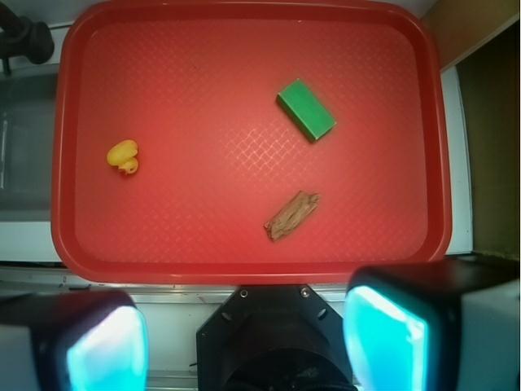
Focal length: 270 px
Q: From this photo, how wide is the green block at column 310, row 116, in m?
A: 0.036
Q: Measure longest side of the green block at column 310, row 116. Use m.
A: 0.065
Q: Estimate, in the real 3D scene, the distance from the red tray at column 183, row 76 to the green block at column 310, row 116. Use m.
A: 0.151
